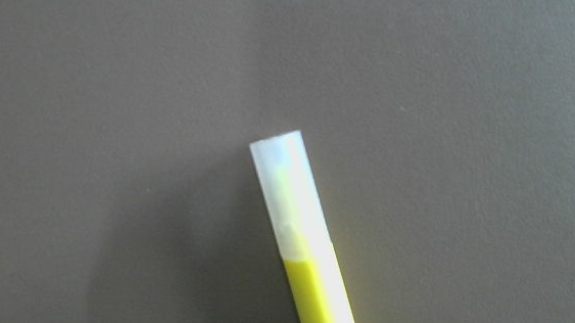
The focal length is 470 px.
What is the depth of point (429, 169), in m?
0.146
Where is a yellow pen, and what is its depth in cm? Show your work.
Pixel: (281, 163)
Edges: (287, 274), (336, 260)
Size in pixels = √((336 − 287)² + (274 − 260)²) = 51 px
Physical size ≈ 1.5 cm
Depth = focal length × physical size / size in pixels = 470 × 1.5 / 51 = 13.8 cm
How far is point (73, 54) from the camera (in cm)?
14.3
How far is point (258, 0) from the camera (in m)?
0.143
